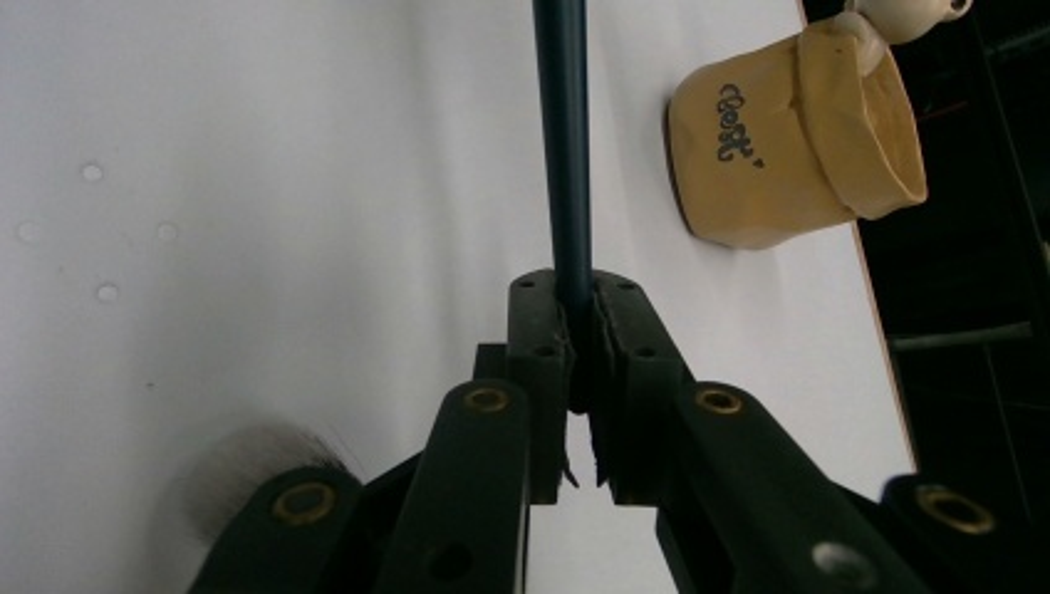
camera to the tan pot at pixel 793,139 distance pls
Tell me briefly.
=> Around 19.2cm.
Can I get the width of the tan pot at pixel 793,139? Tell me briefly.
=> 10.0cm
